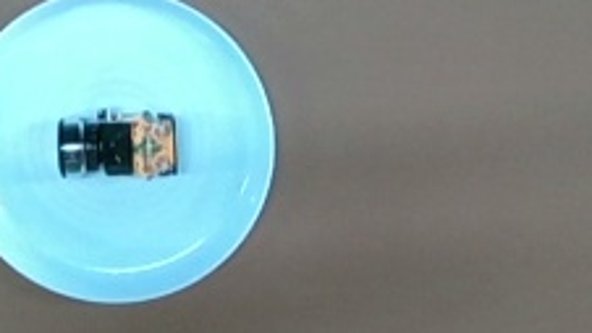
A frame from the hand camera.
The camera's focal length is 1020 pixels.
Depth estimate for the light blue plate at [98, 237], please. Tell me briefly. The camera is 605 mm from the light blue plate at [98, 237].
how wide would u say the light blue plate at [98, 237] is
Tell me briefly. It's about 185 mm across.
